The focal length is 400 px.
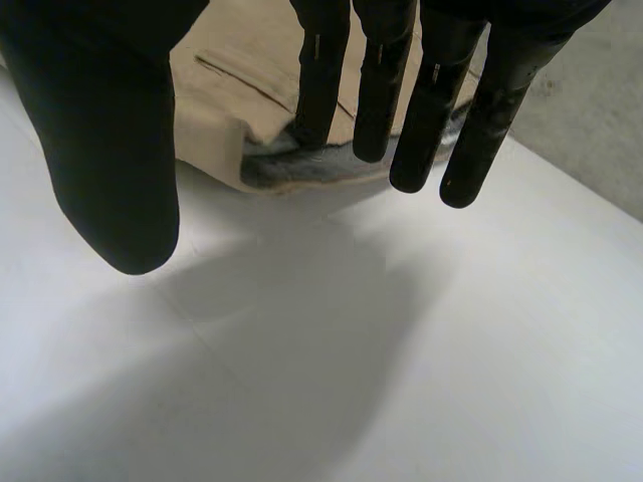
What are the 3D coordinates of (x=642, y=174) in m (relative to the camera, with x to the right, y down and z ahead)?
(0.393, -0.077, 0.475)

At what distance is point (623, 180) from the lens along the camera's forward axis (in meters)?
0.487

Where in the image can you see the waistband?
[292, 171]

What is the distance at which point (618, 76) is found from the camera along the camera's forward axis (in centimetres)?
46.2

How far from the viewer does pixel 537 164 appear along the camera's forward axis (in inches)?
19.37

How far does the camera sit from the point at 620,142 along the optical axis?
1.570 feet

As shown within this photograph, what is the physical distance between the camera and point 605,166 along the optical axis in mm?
494

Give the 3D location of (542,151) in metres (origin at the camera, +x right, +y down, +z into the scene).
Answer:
(0.303, -0.117, 0.531)

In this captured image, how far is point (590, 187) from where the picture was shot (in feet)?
1.670

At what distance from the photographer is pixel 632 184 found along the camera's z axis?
0.483 m

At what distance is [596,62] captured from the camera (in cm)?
46.9
